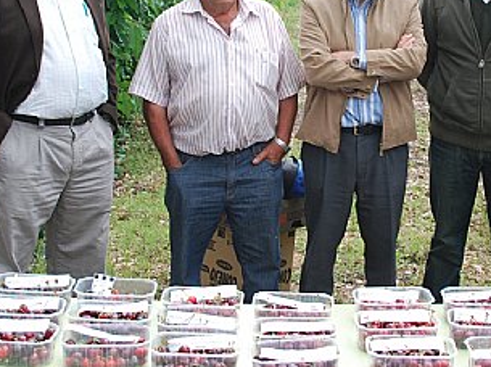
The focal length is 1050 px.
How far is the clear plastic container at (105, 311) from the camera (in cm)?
314.0
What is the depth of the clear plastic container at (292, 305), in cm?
330.3
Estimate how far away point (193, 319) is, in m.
3.119
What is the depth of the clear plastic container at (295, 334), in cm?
308.6
